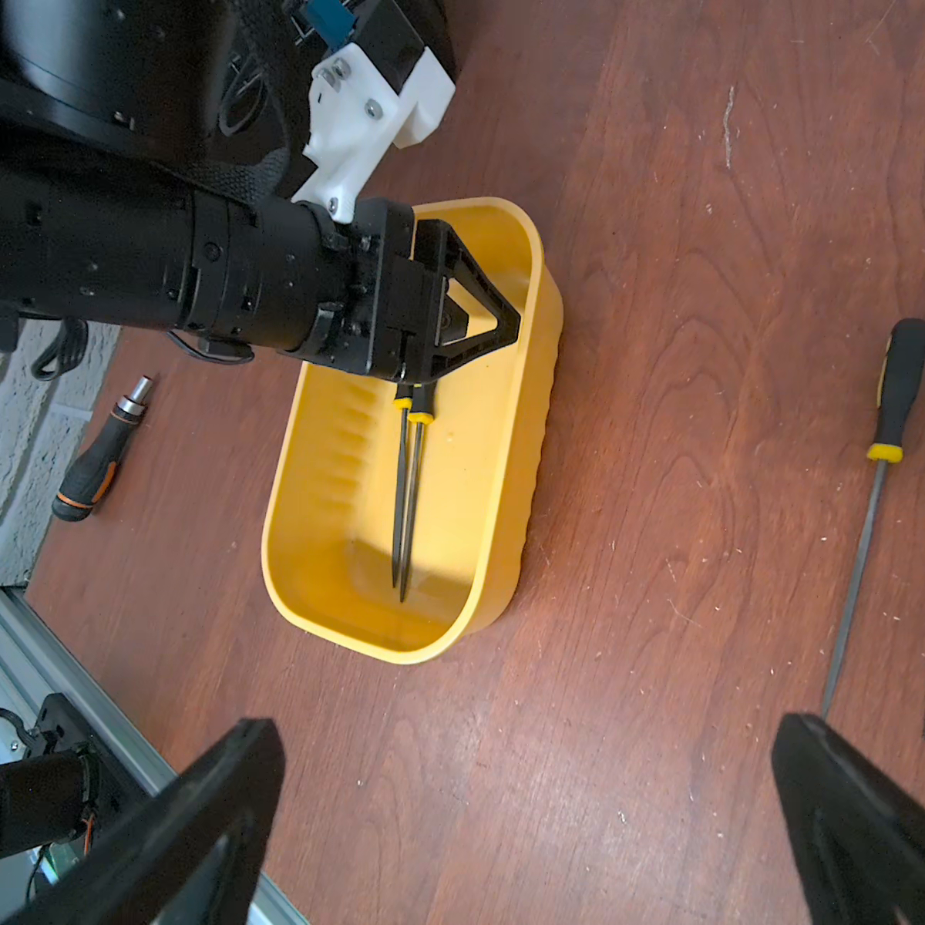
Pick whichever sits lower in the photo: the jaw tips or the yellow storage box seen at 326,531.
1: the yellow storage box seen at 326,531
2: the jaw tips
2

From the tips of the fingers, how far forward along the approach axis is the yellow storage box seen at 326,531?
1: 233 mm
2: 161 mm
1

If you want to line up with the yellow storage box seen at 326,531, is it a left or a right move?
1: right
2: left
2

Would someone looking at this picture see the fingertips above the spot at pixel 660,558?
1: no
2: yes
1

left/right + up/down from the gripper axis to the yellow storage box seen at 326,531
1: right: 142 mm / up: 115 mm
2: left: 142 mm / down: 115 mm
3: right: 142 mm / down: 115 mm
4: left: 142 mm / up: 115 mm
2

